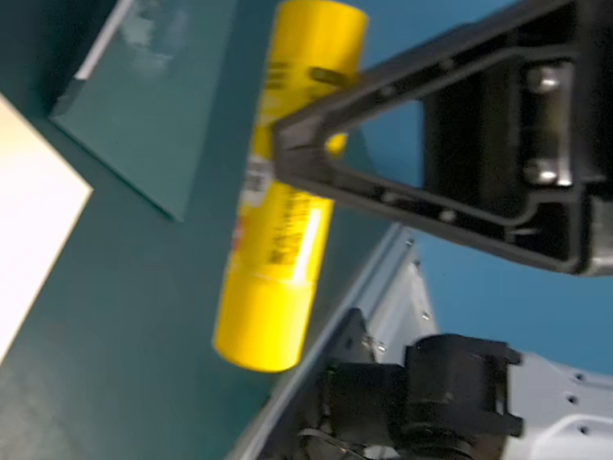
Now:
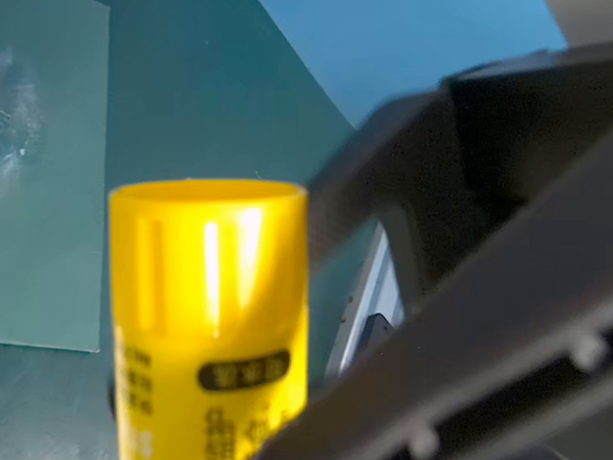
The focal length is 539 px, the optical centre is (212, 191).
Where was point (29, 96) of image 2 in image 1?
[181, 21]
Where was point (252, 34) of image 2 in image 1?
hidden
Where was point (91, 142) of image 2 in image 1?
[208, 74]
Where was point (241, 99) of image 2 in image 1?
hidden
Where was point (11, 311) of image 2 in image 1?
[138, 162]
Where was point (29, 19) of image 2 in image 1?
out of view
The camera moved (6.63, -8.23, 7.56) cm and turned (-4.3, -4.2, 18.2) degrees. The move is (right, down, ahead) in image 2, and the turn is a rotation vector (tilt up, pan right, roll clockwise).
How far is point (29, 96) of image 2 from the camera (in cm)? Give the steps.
Match in image 1: (181, 21)
Lens distortion: small, but non-square pixels can throw off triangulation
Estimated depth ≈ 29.6 cm
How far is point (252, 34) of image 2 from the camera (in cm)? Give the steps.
Match in image 1: hidden, so can't triangulate
Estimated depth ≈ 45.9 cm
